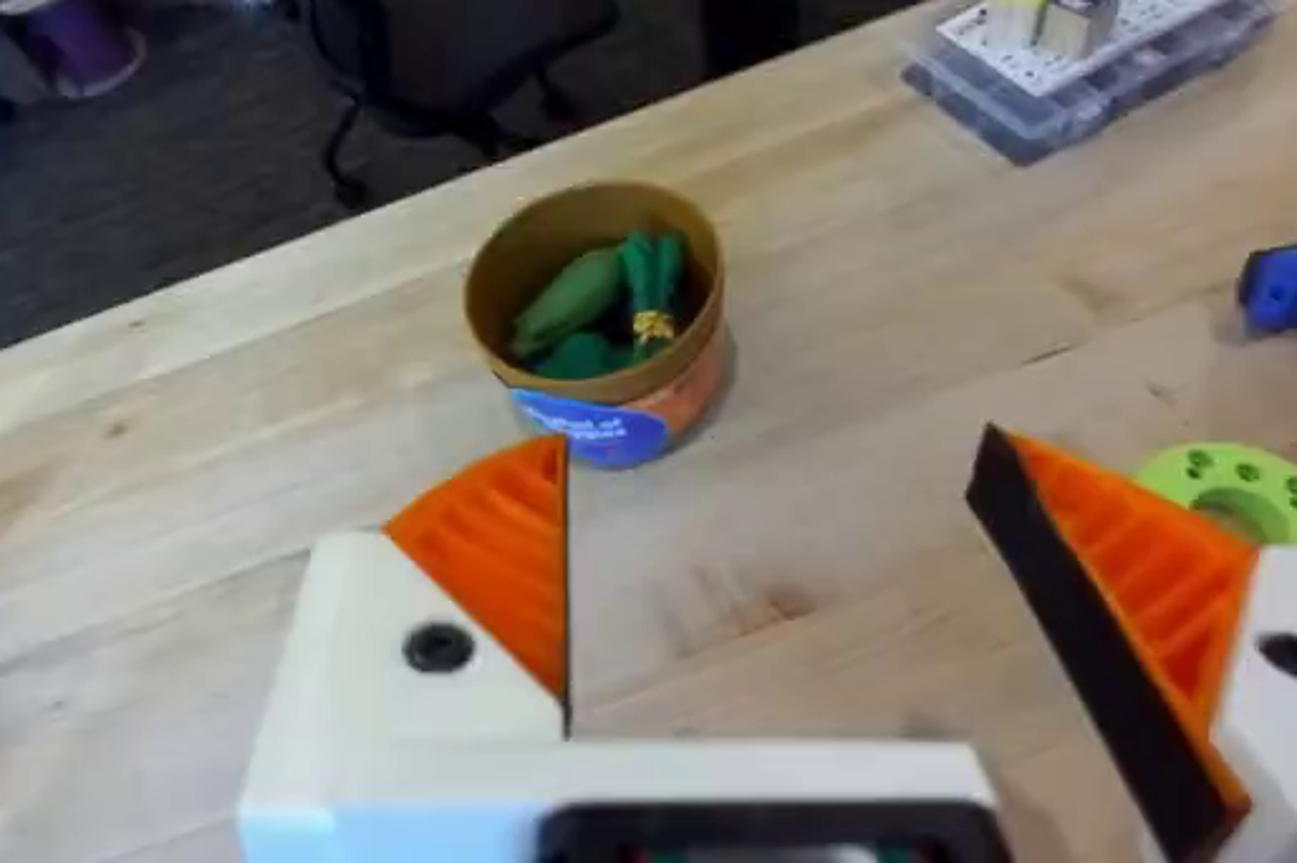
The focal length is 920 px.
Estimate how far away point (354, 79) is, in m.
1.441
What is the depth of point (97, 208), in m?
2.277
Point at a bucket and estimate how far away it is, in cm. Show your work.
Pixel: (622, 412)
Opposite edges: (536, 199), (689, 428)
Apparent size = sqrt((689 - 536)^2 + (428 - 199)^2) = 275 px
Physical size: about 15.8 cm
Depth = focal length * physical size / apparent size = 920 * 15.8 / 275 = 52.9 cm
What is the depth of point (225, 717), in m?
0.544
